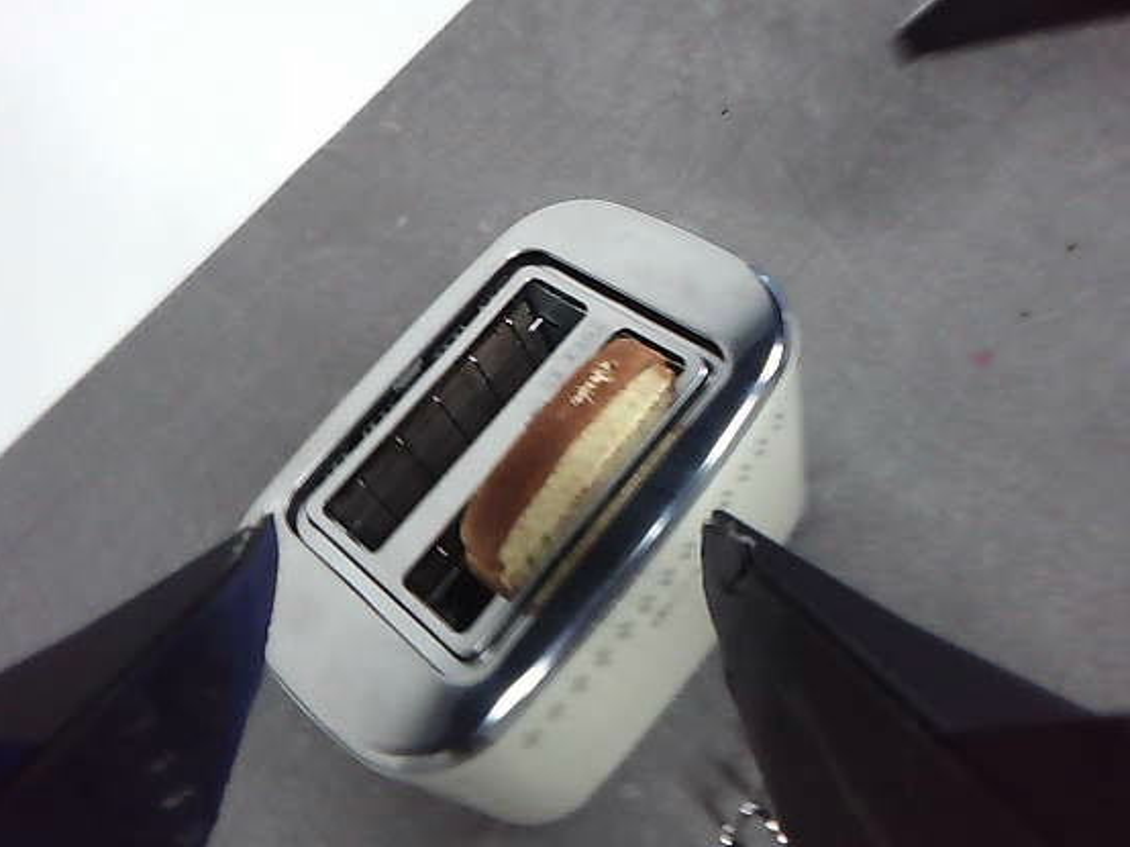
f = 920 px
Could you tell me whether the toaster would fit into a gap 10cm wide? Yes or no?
No.
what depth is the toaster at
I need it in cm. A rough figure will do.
Approximately 33cm.
